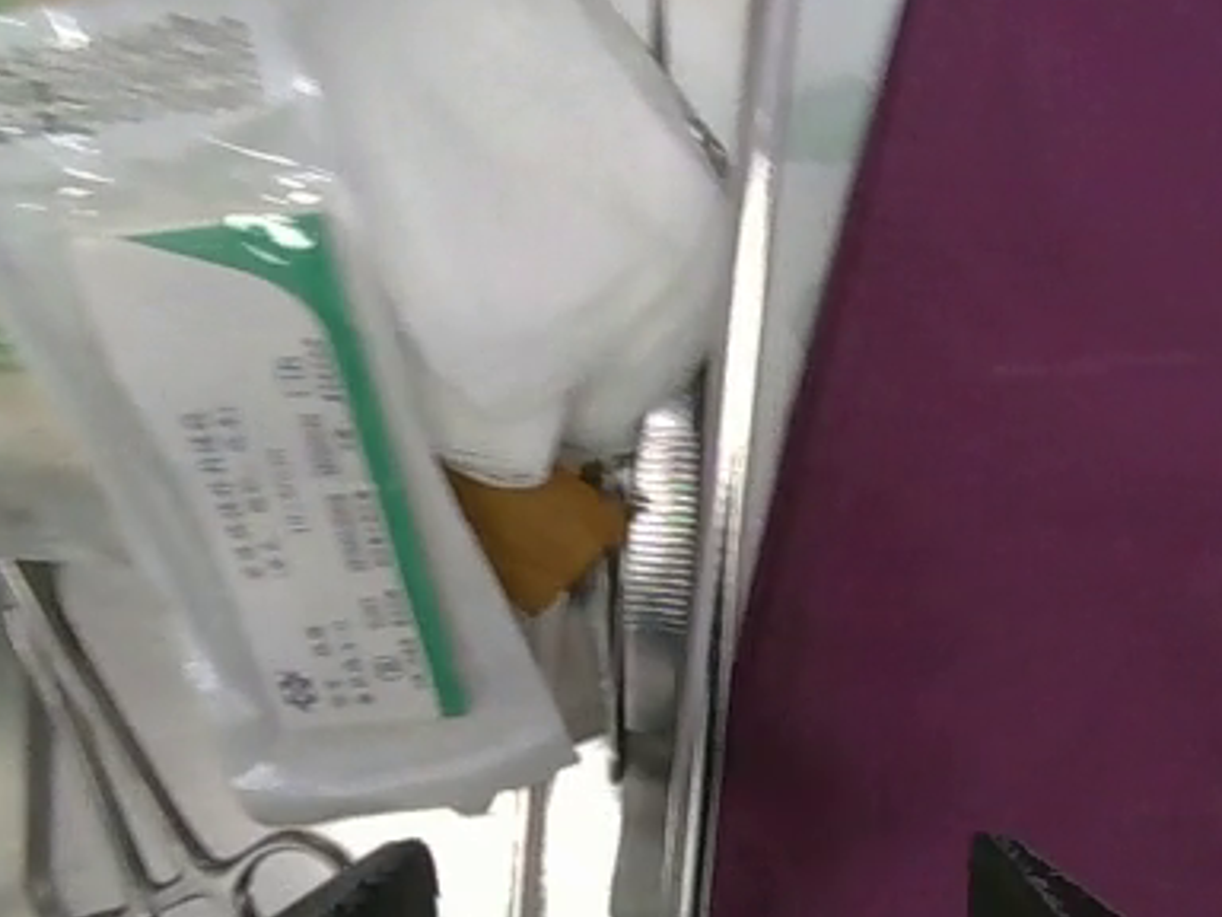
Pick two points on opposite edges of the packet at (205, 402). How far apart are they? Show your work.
True size ≈ 12.3 cm
Edge pixels: (55, 9), (361, 808)
Size in the image = sqrt((361 - 55)^2 + (808 - 9)^2) = 856 px
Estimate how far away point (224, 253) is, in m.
0.162
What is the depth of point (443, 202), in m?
0.166
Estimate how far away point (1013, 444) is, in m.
0.203
